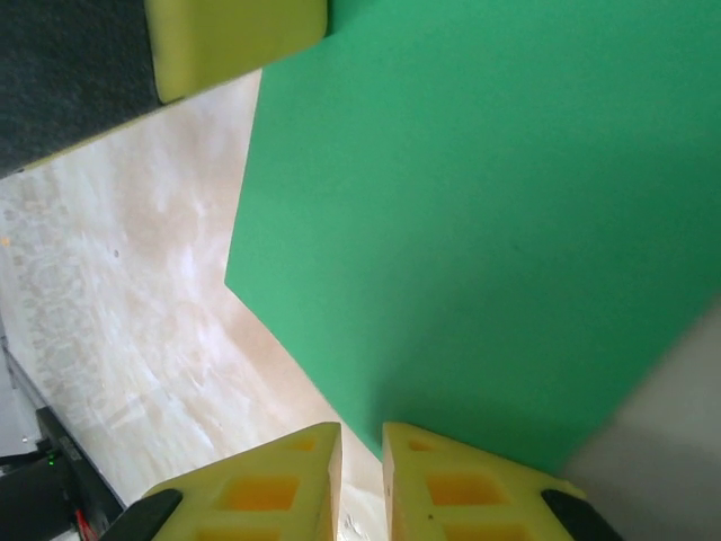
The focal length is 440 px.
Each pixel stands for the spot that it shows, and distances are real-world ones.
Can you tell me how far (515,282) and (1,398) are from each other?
0.707 m

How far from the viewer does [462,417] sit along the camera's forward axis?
0.269 feet

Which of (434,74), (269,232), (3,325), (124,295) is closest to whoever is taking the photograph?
(434,74)

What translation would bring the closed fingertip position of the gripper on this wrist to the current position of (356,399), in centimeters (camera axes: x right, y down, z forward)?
(-0.2, -0.7, 0.8)

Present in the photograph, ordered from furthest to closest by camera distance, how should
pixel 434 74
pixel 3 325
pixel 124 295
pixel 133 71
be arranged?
pixel 3 325, pixel 124 295, pixel 434 74, pixel 133 71

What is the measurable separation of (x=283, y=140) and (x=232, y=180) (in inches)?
0.99

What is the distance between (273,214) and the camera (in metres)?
0.109

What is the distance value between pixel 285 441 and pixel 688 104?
7.7cm

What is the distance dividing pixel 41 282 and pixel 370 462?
1.026 feet

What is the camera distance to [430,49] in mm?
70

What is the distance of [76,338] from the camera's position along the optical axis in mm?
276

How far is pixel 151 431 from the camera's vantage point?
0.210 m

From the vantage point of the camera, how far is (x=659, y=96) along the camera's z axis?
0.171 ft

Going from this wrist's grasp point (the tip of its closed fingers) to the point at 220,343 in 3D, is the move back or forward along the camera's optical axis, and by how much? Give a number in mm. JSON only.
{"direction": "forward", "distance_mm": 49}

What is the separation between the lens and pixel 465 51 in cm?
6.7

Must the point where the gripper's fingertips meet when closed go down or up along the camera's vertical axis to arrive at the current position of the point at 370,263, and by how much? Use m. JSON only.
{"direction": "up", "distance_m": 0.038}

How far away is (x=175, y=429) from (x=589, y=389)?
0.173 meters

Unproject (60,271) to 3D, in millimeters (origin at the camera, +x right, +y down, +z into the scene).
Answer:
(-183, -3, 267)

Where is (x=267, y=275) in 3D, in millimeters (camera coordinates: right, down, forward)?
(-24, 0, 116)

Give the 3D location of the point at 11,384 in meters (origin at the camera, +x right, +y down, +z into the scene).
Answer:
(-0.450, 0.141, 0.564)

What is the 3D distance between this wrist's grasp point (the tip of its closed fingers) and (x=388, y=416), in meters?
0.007

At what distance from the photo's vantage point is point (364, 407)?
0.100m

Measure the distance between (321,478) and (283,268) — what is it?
0.056m

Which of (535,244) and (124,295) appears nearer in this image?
(535,244)

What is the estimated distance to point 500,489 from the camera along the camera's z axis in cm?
6.4

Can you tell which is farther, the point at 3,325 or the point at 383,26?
the point at 3,325
